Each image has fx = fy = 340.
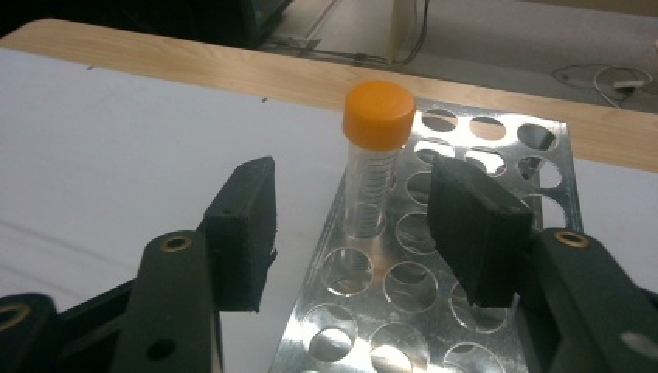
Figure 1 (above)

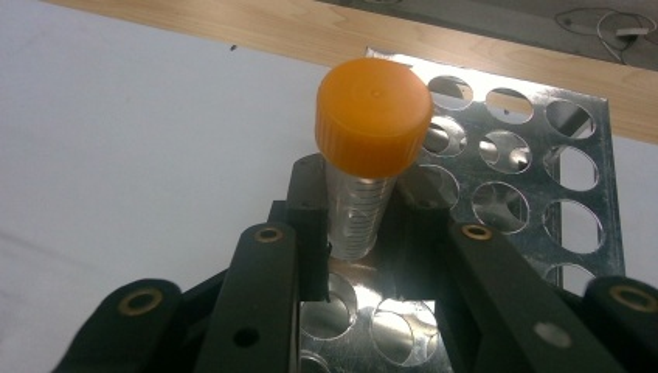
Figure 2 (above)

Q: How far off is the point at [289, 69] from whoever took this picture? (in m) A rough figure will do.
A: 0.24
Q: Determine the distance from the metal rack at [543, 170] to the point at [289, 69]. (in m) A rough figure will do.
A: 0.18
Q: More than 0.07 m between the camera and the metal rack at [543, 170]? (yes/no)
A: yes
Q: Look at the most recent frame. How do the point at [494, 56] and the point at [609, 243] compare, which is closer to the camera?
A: point at [609, 243]
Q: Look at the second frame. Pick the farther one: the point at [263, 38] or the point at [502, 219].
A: point at [263, 38]
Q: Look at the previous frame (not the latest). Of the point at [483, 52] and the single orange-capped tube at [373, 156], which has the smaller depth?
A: single orange-capped tube at [373, 156]
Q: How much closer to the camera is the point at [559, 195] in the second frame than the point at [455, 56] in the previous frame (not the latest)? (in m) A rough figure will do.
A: 1.46
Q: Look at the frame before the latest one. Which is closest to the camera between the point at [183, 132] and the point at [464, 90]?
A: point at [183, 132]
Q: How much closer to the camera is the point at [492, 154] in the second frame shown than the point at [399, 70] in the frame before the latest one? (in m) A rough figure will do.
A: 1.39
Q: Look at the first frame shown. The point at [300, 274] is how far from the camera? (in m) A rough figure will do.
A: 0.20
